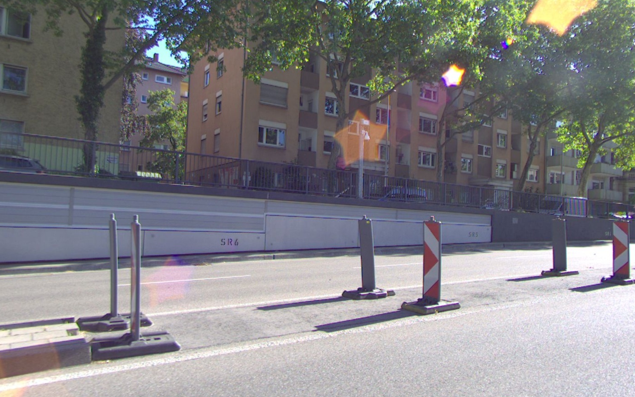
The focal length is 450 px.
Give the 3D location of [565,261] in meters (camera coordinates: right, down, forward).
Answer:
(6.73, 1.65, 12.83)

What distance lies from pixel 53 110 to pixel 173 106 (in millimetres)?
27858

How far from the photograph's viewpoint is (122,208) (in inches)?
494

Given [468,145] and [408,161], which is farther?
[468,145]

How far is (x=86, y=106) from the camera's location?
19.3 metres

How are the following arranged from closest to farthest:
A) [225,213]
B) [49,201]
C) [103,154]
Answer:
[49,201]
[225,213]
[103,154]

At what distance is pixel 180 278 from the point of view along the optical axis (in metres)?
8.96

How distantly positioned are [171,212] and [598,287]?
1065 cm

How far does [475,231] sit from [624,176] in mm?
44412

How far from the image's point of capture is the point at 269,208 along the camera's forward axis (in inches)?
600

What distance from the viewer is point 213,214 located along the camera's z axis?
14094 mm

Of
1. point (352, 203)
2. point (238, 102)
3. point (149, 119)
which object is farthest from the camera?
point (149, 119)

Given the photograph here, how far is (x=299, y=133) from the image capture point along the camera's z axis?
3390cm

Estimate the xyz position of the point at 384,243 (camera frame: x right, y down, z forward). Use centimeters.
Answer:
(258, 170, 1787)

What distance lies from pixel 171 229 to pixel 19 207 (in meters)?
3.97

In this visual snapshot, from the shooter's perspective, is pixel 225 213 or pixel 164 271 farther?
pixel 225 213

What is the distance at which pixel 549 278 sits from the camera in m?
9.14

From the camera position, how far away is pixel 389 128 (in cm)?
3673

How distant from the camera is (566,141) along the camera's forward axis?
44.5m

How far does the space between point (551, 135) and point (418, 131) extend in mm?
18884

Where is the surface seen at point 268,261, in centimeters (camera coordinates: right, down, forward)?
(-138, 170, 1266)

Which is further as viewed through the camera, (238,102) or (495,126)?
(495,126)

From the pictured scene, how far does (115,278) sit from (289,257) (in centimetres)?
578
